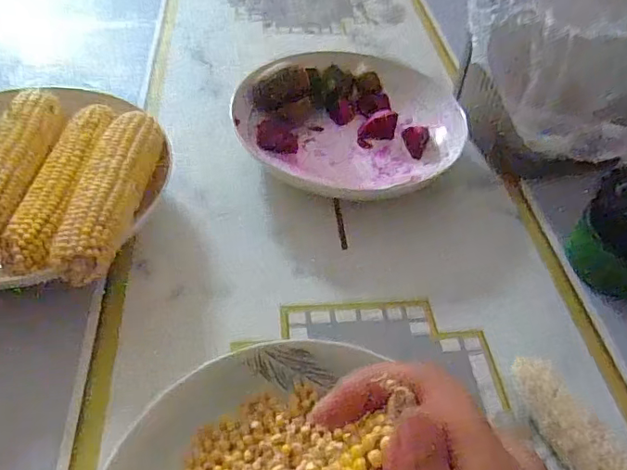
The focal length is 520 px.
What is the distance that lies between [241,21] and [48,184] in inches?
14.65

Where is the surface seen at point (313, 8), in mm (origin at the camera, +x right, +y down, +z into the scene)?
(1, -294, 677)

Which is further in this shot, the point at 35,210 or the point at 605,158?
the point at 605,158

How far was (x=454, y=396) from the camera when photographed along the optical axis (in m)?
0.175

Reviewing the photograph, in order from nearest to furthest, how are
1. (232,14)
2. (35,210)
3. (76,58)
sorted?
(35,210) → (76,58) → (232,14)

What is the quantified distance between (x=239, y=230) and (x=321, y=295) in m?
0.086

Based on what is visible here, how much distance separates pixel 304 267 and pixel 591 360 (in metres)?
0.208

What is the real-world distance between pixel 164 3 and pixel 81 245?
47.5 centimetres

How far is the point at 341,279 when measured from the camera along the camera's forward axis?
1.279 feet

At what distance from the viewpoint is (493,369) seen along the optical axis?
1.134ft

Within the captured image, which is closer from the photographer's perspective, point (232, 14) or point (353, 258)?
point (353, 258)

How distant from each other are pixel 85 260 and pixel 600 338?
34.3cm

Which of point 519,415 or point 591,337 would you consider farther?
point 591,337

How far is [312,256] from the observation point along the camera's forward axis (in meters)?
0.398

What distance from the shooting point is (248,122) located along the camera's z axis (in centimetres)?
47.1

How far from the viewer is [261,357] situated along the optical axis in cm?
29.6

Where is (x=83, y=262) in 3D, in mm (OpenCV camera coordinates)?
(-129, 16, 293)

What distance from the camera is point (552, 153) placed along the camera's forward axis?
1.296 ft

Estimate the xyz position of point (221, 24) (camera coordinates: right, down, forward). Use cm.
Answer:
(-11.1, -25.4, 63.1)

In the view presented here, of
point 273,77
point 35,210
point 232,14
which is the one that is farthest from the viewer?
point 232,14

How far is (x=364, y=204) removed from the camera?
437 millimetres

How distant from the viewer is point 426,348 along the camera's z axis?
0.352 m

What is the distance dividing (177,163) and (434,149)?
23.0 cm
